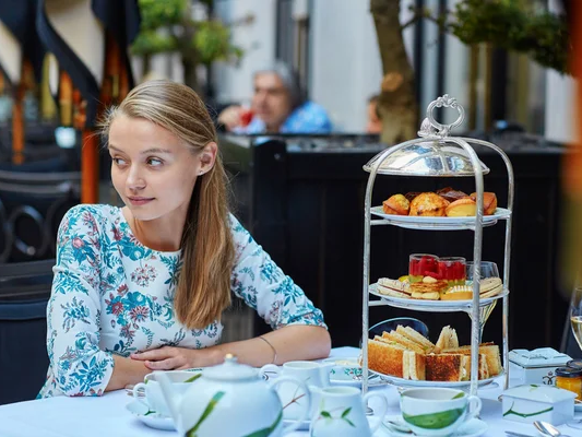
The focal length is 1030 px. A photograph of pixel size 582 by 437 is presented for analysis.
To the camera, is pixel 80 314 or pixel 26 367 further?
pixel 26 367

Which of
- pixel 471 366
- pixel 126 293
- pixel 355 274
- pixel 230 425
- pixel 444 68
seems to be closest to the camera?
pixel 230 425

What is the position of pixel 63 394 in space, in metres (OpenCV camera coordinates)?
(-0.47, 0.37, 2.15)

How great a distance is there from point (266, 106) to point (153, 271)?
5576 millimetres

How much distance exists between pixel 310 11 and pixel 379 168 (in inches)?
467

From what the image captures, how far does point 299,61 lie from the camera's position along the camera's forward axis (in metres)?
14.6

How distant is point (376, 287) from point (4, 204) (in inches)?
162

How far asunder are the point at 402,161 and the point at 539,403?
529 mm

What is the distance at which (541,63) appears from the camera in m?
4.92

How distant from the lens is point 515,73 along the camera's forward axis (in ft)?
24.7

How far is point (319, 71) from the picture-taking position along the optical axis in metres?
12.9

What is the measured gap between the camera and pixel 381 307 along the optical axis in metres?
3.98

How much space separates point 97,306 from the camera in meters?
2.34

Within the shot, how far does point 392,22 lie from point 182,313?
8.04 ft

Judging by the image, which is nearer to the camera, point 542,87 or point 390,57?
point 390,57

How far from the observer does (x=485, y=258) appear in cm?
400

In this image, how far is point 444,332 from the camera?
2.10m

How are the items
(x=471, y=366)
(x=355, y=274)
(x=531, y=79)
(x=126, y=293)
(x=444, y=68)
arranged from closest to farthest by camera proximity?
(x=471, y=366)
(x=126, y=293)
(x=355, y=274)
(x=531, y=79)
(x=444, y=68)

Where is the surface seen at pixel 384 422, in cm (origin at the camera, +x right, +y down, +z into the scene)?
(17, 36, 184)

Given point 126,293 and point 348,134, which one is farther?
point 348,134

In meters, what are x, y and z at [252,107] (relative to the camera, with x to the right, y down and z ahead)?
(-0.32, -0.92, 8.57)

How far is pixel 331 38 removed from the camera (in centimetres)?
1226

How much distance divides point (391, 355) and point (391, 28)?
2.79 m
